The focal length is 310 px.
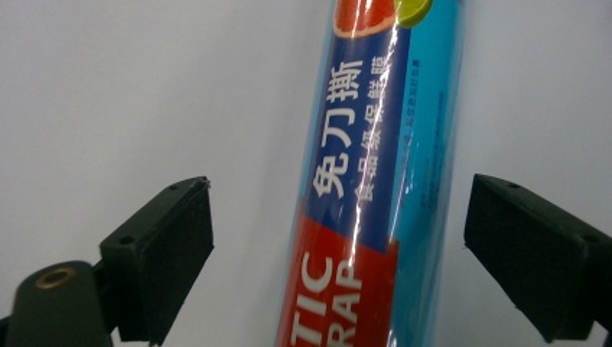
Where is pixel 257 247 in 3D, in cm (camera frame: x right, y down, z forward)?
(-2.5, 3.8, 16.1)

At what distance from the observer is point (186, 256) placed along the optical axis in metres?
0.080

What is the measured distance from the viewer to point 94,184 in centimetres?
18.5

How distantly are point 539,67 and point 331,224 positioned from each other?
133 millimetres

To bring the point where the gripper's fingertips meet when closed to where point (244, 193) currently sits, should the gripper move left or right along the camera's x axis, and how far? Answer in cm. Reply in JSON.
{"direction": "left", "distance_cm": 4.2}

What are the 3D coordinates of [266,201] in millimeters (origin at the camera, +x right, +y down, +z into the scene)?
(-21, 15, 164)

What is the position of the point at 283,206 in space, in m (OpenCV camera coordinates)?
(-0.012, 0.017, 0.162)

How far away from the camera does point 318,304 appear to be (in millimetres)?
96

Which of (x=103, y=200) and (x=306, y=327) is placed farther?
(x=103, y=200)

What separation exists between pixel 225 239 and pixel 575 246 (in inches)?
5.60

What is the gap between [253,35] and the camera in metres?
0.180

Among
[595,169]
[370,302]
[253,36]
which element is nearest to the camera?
[370,302]

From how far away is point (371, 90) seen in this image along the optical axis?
100 mm

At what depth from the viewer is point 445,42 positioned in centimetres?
10.5

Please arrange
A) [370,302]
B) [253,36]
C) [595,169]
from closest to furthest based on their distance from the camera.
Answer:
[370,302]
[595,169]
[253,36]

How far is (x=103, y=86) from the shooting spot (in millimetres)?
194

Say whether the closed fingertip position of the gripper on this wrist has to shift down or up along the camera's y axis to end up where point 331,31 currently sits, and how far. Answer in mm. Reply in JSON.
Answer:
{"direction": "up", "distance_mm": 60}

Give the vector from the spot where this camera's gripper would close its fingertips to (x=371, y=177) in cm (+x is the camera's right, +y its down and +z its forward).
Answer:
(1.0, -0.6, -1.7)

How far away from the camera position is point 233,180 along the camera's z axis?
169mm

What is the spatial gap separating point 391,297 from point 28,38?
0.910 ft

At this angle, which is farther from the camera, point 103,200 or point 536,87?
point 103,200

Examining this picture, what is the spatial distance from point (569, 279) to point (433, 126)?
0.176ft

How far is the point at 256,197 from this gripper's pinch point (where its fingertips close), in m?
0.063

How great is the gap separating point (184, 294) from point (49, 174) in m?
0.173

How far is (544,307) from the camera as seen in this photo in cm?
6.8

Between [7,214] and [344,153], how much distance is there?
0.726 ft

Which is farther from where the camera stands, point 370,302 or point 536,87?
point 536,87
